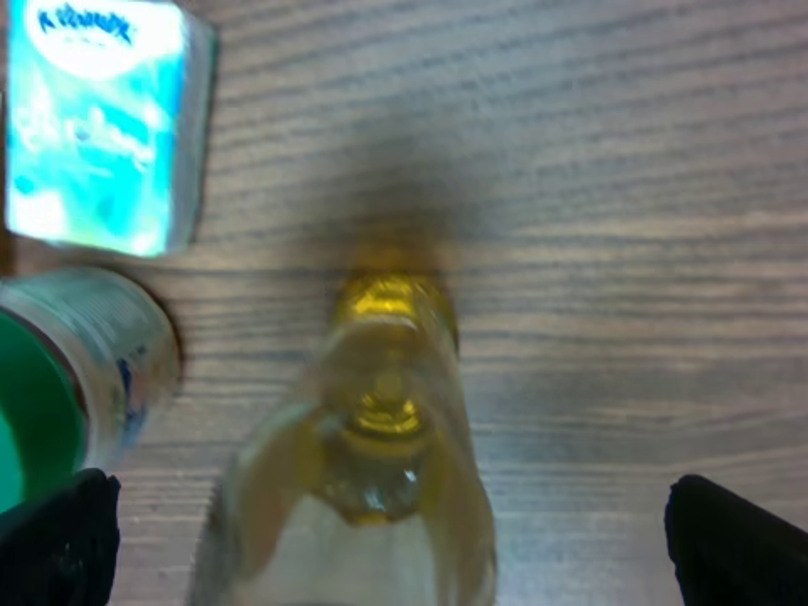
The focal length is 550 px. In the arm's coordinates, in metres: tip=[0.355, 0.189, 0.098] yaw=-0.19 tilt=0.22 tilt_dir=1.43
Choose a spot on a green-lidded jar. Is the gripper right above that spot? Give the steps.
Green-lidded jar: at (27, 367)
Spot straight below the gripper: (410, 336)
Error right in the image ≈ -0.091 m
Error up in the image ≈ 0.010 m (measured in the arm's xy plane; from this camera angle, the point appears below the landing spot)
Image right, in the arm's axes = (cos(yaw), sin(yaw)) = (cos(-0.19), sin(-0.19)) = (0.982, -0.189)
Image up, in the arm's axes = (-sin(yaw), cos(yaw)) = (0.189, 0.982)
Move = error right · image right + error up · image up = -0.091 · (0.982, -0.189) + 0.010 · (0.189, 0.982) = (-0.087, 0.027) m
Target = tip + move = (0.355, 0.189) + (-0.087, 0.027) = (0.268, 0.216) m
Length of the move = √((-0.087)² + 0.027²) = 0.091 m
Lined up (within 0.02 m)? 0.091 ≥ 0.02, so no
